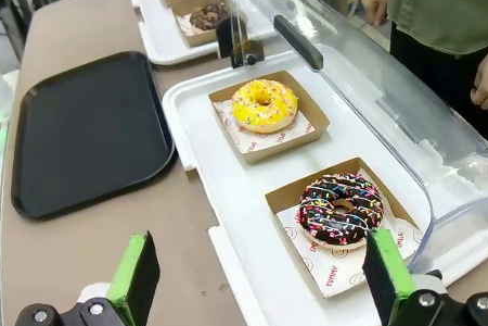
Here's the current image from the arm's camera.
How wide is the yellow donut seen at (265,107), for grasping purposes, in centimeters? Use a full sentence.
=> Side to side, the width of the yellow donut seen at (265,107) is about 9.0 cm.
